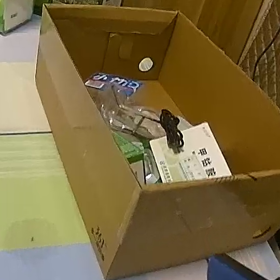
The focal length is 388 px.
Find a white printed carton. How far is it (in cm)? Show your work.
Location: (191, 161)
Endpoints: (157, 169), (219, 148)
Apparent size = sqrt((219 - 157)^2 + (169 - 148)^2) = 65 px
Physical size: about 7.2 cm
Depth = focal length * physical size / apparent size = 388 * 7.2 / 65 = 43.0 cm
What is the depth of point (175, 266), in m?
0.377
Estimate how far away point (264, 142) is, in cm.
41.3
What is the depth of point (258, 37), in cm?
91.0
